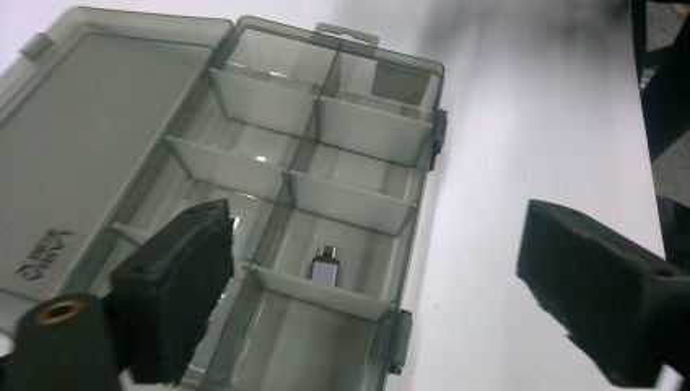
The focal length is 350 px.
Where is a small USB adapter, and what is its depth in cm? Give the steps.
Position in the image: (324, 264)
Opposite edges: (313, 262), (339, 267)
Size in the image = sqrt((339 - 313)^2 + (267 - 262)^2) = 26 px
Real size: about 1.4 cm
Depth = focal length * real size / size in the image = 350 * 1.4 / 26 = 18.8 cm
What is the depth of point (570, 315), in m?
0.078
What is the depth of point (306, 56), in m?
0.226
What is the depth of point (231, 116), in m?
0.227
